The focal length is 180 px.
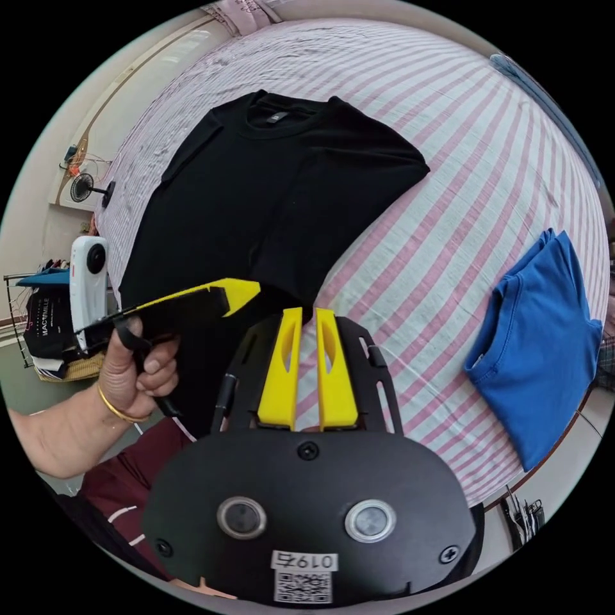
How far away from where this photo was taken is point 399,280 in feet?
0.677

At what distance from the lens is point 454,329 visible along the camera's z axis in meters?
0.189

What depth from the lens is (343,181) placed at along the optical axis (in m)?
0.208

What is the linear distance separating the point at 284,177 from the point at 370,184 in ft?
0.441

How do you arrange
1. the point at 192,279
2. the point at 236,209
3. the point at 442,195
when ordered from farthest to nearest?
1. the point at 192,279
2. the point at 236,209
3. the point at 442,195

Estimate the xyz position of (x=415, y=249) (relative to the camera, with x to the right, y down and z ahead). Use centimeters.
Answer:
(13.5, -8.0, 19.8)

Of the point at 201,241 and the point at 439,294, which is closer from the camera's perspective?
the point at 439,294

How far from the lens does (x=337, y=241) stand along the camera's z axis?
218mm

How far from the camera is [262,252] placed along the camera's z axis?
25.1cm

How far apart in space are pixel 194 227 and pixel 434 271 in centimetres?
42.4

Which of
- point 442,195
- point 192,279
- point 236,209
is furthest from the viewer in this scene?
point 192,279

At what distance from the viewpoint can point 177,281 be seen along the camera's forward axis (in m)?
0.319

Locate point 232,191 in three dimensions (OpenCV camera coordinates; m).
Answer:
(-0.140, -0.219, 0.264)

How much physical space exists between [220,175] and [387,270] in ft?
1.184

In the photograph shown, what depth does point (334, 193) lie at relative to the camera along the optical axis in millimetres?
214

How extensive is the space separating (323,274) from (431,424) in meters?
0.258

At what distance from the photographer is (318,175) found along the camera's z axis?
21.8 centimetres

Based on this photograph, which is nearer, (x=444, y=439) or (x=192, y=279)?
(x=444, y=439)

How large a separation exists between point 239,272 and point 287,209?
4.76 inches

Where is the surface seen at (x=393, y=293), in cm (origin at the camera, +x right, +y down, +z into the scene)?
(10.4, -2.3, 20.9)

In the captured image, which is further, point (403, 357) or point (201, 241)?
point (201, 241)

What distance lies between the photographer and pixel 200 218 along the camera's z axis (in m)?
0.290

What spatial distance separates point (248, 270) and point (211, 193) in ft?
0.658
